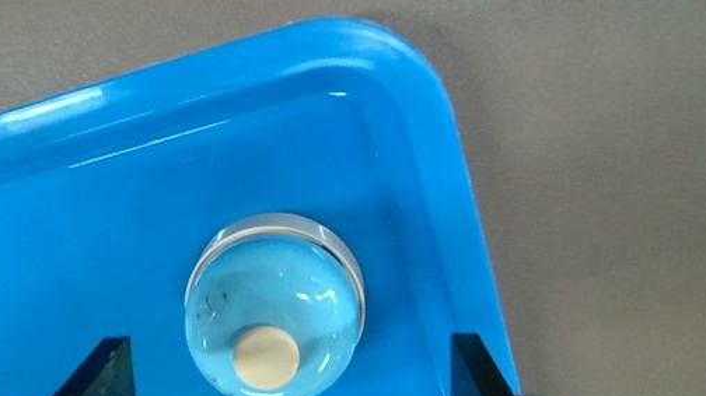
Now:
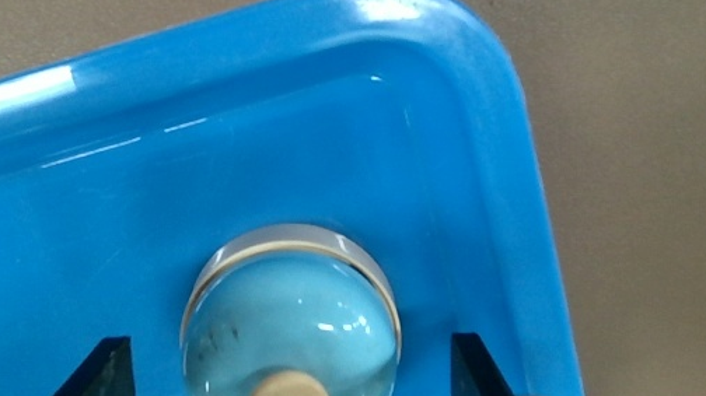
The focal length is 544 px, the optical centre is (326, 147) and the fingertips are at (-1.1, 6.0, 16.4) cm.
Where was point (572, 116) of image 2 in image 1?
[508, 124]
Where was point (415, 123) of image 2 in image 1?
[372, 131]
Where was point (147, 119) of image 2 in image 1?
[159, 128]
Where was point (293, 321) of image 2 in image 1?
[272, 288]
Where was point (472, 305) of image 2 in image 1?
[425, 281]
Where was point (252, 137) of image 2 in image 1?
[244, 142]
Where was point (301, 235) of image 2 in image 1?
[282, 222]
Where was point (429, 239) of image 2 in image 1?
[390, 227]
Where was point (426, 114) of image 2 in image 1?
[384, 123]
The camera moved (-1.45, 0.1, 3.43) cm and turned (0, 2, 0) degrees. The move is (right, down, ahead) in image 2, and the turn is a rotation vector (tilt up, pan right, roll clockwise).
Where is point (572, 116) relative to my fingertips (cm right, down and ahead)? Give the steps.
Same point in image 1: (508, 124)
Lens distortion: small
Without the rotation = (508, 124) rotated by (0, -2, 0) degrees = (487, 124)
Disparity in x = 487 - 572 = -85 px
Pixels from centre = 487 - 326 = 161 px
Depth = (focal length * move right - pixels from centre * move ahead) / disparity = (544 * (-1.45) - 161 * 3.43) / (-85) = (-788.8 - 552.23) / (-85) = -1341.03 / (-85) = 15.8 cm
Right of the camera = (x - centre x) * depth / focal length = (572 - 326) * 15.8 / 544 = 7.1 cm
Down from the camera = (y - centre y) * depth / focal length = (116 - 147) * 15.8 / 544 = -0.9 cm
From the fingertips = (right, down, depth) - fingertips = (7.1, -0.9, 15.8) - (-1.1, 6.0, 16.4) = (8.2, -6.9, -0.6) cm
Would the fingertips close on that exact spot? no
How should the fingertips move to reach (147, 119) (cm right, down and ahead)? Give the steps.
Same point in image 1: (159, 128)
Lens distortion: small
Without the rotation = (159, 128) rotated by (0, -2, 0) degrees = (138, 128)
Disparity in x = 138 - 147 = -9 px, too small to triangulate
Depth by eye ≈ 14.8 cm
Right of the camera = (x - centre x) * depth / focal length = (147 - 326) * 14.8 / 544 = -4.9 cm
Down from the camera = (y - centre y) * depth / focal length = (119 - 147) * 14.8 / 544 = -0.8 cm
From the fingertips = (right, down, depth) - fingertips = (-4.9, -0.8, 14.8) - (-1.1, 6.0, 16.4) = (-3.8, -6.8, -1.6) cm
Would the fingertips close on that exact spot? no
